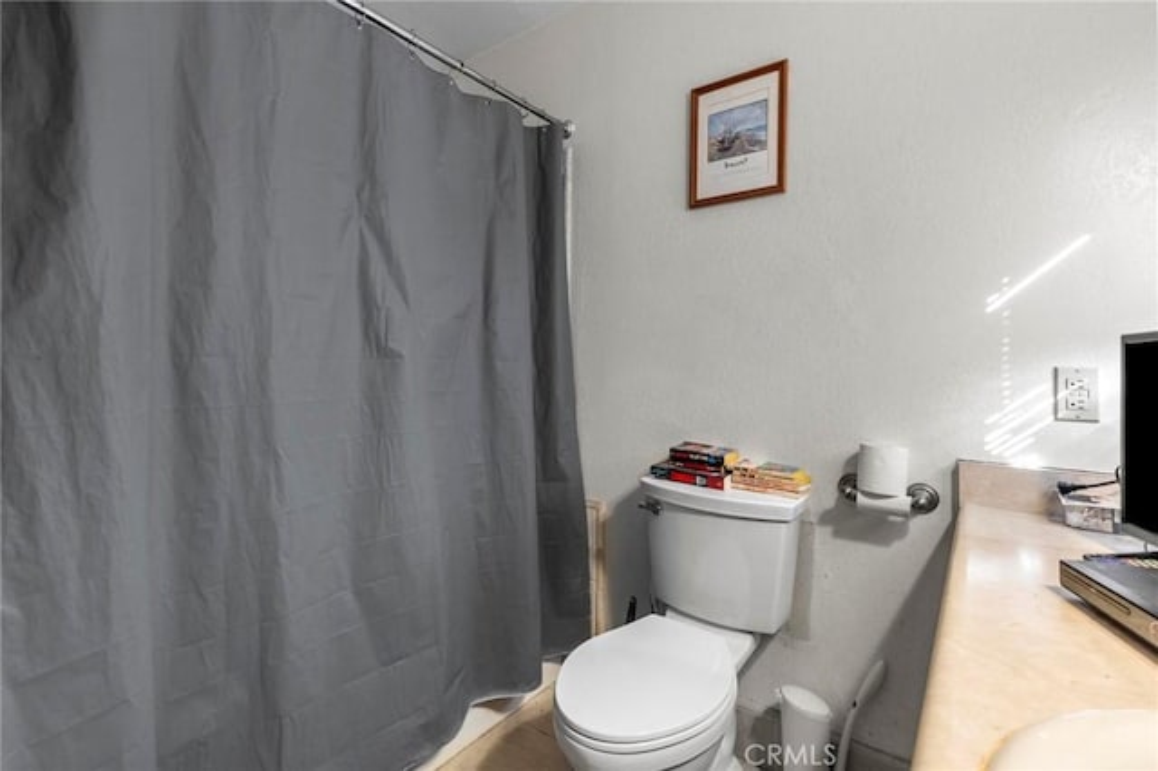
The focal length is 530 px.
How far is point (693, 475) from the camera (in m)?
1.440
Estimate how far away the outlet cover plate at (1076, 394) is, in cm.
111.7
